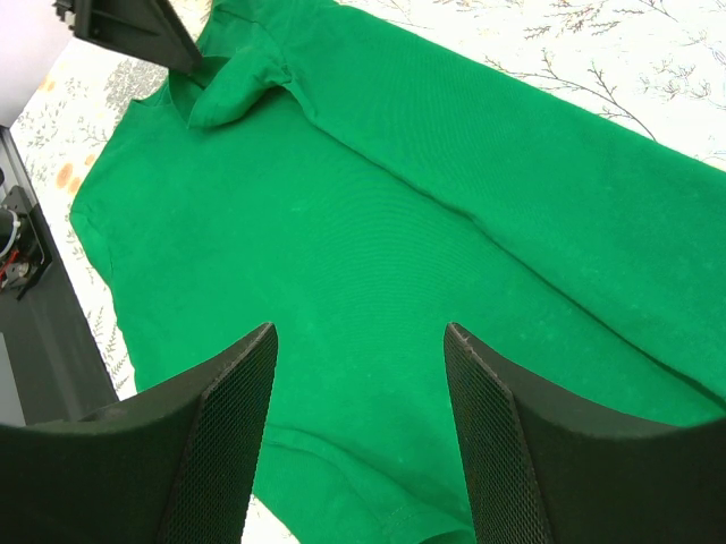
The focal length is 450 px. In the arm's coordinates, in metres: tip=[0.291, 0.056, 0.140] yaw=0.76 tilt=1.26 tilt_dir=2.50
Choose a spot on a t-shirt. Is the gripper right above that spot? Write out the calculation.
T-shirt: at (346, 184)
Where the gripper would land: (465, 377)
Offset right in the picture ≈ -0.080 m
Offset up in the picture ≈ 0.148 m
Picture right, in the arm's axes = (cos(yaw), sin(yaw)) = (cos(0.76), sin(0.76)) = (0.725, 0.689)
Picture up, in the arm's axes = (-sin(yaw), cos(yaw)) = (-0.689, 0.725)
Move = offset right × picture right + offset up × picture up = -0.080 × (0.725, 0.689) + 0.148 × (-0.689, 0.725) = (-0.160, 0.052) m
New position = tip + move = (0.291, 0.056) + (-0.160, 0.052) = (0.131, 0.108) m
Distance to move = √((-0.160)² + 0.052²) = 0.168 m
Lined up (within 0.02 m)? 0.168 ≥ 0.02, so no
